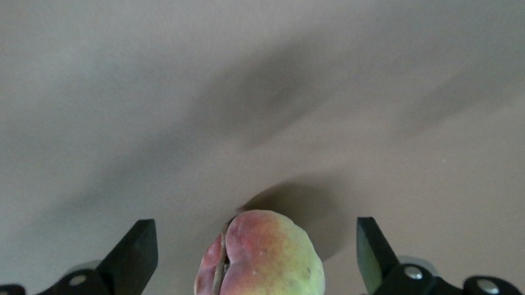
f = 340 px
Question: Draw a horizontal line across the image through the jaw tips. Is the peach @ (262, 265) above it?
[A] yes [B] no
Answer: B

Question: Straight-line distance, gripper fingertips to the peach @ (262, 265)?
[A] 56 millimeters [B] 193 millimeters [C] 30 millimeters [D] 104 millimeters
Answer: C

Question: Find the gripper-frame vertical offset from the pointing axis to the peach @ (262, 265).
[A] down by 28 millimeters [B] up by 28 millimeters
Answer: A

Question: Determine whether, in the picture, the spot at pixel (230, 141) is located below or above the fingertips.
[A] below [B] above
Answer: B

